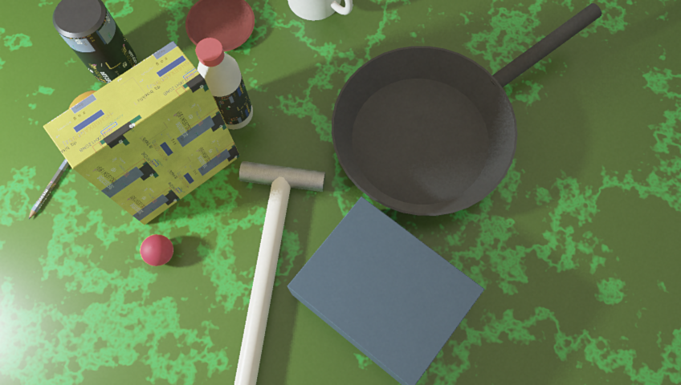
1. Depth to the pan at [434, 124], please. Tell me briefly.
The depth is 31.6 inches.
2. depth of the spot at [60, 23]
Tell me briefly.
Its depth is about 28.3 inches.
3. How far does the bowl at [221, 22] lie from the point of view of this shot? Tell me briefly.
The camera is 33.7 inches from the bowl at [221, 22].
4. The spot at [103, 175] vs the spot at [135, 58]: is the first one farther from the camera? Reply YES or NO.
NO.
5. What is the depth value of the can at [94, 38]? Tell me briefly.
28.7 inches.
